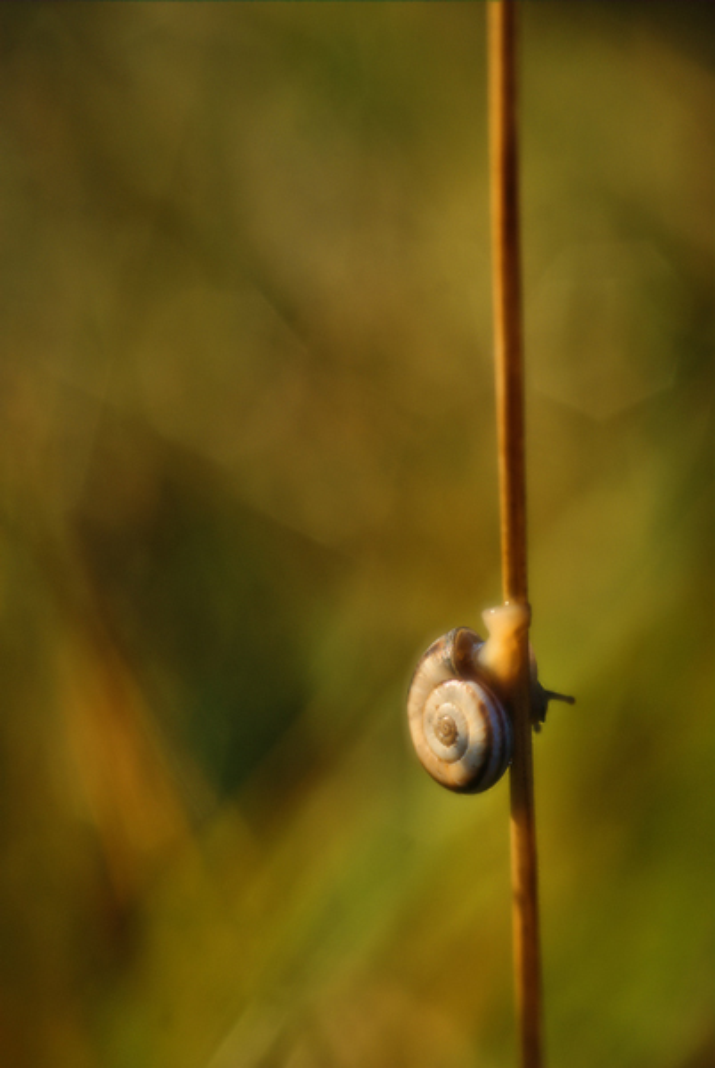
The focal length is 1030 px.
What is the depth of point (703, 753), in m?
0.102
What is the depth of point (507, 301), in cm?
5.8
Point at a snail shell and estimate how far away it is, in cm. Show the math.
Pixel: (457, 716)
Edge pixels: (445, 636), (473, 792)
Size in pixels = √((473 - 445)² + (792 - 636)²) = 158 px
True size ≈ 1.2 cm
Depth = focal length × true size / size in pixels = 1030 × 1.2 / 158 = 7.8 cm
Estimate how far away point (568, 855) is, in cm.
10.5
